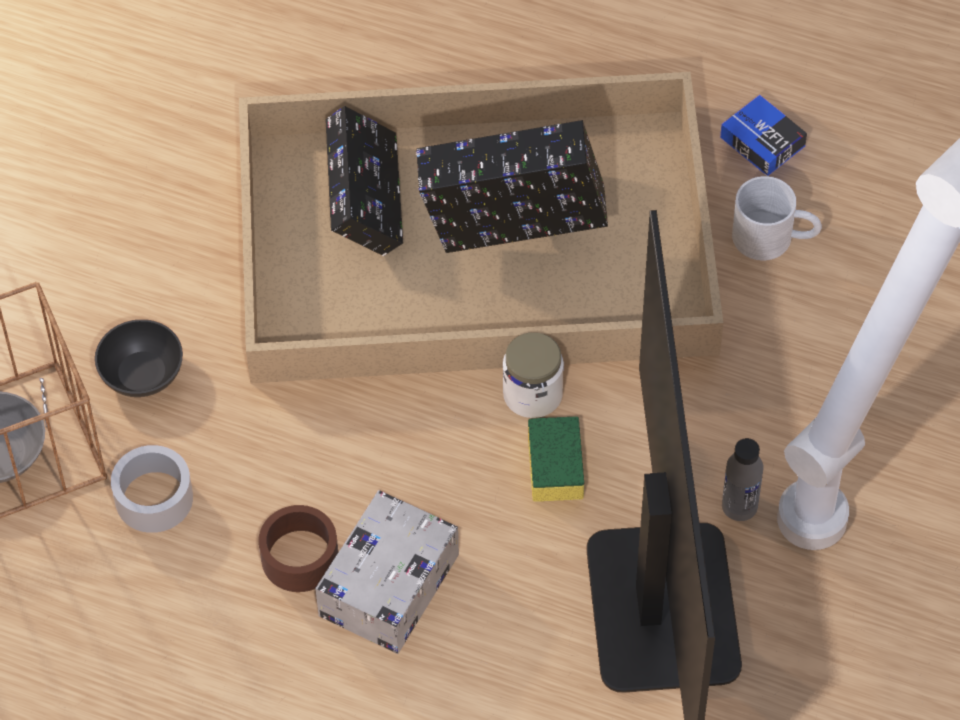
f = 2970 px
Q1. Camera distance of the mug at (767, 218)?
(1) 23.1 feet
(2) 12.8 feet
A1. 2

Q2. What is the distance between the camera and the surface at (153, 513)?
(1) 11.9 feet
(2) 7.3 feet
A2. 1

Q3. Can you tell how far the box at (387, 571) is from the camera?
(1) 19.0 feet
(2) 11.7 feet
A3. 2

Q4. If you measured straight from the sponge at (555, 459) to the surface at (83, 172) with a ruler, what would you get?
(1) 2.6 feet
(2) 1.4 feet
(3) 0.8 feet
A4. 1

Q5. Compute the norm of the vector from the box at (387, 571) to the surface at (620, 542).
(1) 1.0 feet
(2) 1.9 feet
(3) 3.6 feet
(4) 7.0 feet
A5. 1

